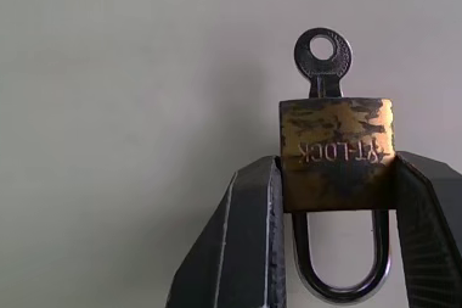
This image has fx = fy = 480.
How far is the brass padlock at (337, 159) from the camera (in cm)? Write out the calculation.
Actual size ~ 5.7 cm
Endpoints: (334, 31), (341, 303)
Apparent size = sqrt((341 - 334)**2 + (303 - 31)**2) = 272 px
Distance from the camera = focal length * actual size / apparent size = 480 * 5.7 / 272 = 10.1 cm
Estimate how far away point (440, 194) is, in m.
0.075
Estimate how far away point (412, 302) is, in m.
0.087
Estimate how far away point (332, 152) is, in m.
0.096
